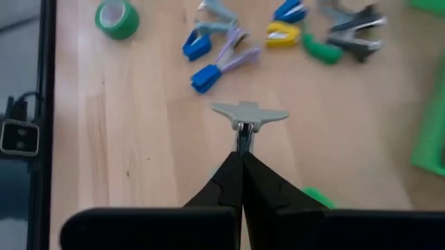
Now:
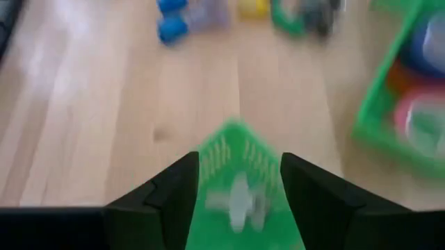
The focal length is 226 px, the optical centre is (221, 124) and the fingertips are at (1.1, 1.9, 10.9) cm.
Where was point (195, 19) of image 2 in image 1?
[224, 59]
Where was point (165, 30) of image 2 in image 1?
[198, 79]
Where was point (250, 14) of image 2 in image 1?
[278, 43]
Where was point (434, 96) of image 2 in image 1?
out of view
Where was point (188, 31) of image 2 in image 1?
[221, 74]
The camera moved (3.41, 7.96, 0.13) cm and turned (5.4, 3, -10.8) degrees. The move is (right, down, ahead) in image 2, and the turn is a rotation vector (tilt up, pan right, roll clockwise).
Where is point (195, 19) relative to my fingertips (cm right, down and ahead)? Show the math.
Same point in image 1: (224, 59)
Lens distortion: small
Without the rotation = (224, 59) rotated by (-5.4, -3, 10.8) degrees = (222, 82)
Shift in y = 82 - 19 = 63 px
Pixels from centre = 82 - 124 = -42 px
Depth = (focal length × move down - pixels from centre × move ahead) / shift = (226 × 7.96 - (-42) × 0.13) / 63 = (1798.96 - (-5.46)) / 63 = 1804.42 / 63 = 28.6 cm
Right of the camera ≈ -3.3 cm
Down from the camera ≈ -13.5 cm
Offset = (right, down, depth) - fingertips = (-3.3, -13.5, 28.6) - (1.1, 1.9, 10.9) = (-4.4, -15.4, 17.7) cm
Between the fingers? no
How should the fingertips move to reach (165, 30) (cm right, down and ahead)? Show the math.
Same point in image 1: (198, 79)
Lens distortion: small
Without the rotation = (198, 79) rotated by (-5.4, -3, 10.8) degrees = (193, 96)
Shift in y = 96 - 30 = 66 px
Pixels from centre = 96 - 124 = -28 px
Depth = (focal length × move down - pixels from centre × move ahead) / shift = (226 × 7.96 - (-28) × 0.13) / 66 = (1798.96 - (-3.64)) / 66 = 1802.6 / 66 = 27.3 cm
Right of the camera = (x - centre x) × depth / focal length = (165 - 221) × 27.3 / 226 = -6.8 cm
Down from the camera = (y - centre y) × depth / focal length = (30 - 124) × 27.3 / 226 = -11.4 cm
Offset = (right, down, depth) - fingertips = (-6.8, -11.4, 27.3) - (1.1, 1.9, 10.9) = (-7.9, -13.3, 16.4) cm
Between the fingers? no
